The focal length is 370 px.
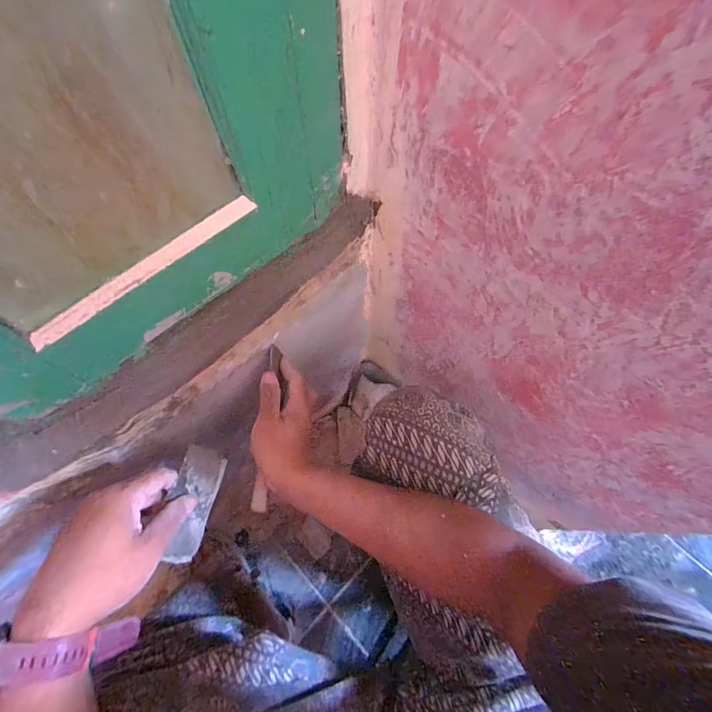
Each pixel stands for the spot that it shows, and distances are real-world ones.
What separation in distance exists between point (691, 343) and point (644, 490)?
0.865 ft

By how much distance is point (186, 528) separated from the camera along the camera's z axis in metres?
0.371

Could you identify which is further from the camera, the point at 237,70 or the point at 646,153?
the point at 237,70

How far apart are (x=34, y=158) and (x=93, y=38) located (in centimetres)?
6.7

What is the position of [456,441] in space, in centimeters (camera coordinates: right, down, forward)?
(11.5, 9.8, 42.0)

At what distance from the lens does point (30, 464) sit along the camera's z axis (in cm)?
30.5

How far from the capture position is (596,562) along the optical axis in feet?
2.544

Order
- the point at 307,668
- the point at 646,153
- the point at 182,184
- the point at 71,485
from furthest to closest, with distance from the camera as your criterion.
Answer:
the point at 307,668
the point at 71,485
the point at 182,184
the point at 646,153

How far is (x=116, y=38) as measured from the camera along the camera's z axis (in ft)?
0.612

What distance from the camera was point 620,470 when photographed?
1.464 feet

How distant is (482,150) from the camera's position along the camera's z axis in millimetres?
275

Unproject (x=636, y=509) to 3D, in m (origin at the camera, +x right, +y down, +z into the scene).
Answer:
(0.370, 0.202, 0.484)

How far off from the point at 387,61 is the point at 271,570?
868 millimetres

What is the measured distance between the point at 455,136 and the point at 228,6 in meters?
0.169

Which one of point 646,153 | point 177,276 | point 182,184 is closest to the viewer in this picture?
point 646,153

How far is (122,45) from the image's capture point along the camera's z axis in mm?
190

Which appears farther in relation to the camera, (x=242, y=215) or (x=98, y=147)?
(x=242, y=215)

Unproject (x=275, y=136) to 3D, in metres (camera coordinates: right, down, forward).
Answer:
(-0.061, -0.166, 0.278)

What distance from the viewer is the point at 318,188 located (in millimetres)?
355

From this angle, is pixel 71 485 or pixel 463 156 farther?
pixel 71 485

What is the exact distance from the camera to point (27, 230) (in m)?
0.214

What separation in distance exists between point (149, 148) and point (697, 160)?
31.6cm

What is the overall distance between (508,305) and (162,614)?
569mm
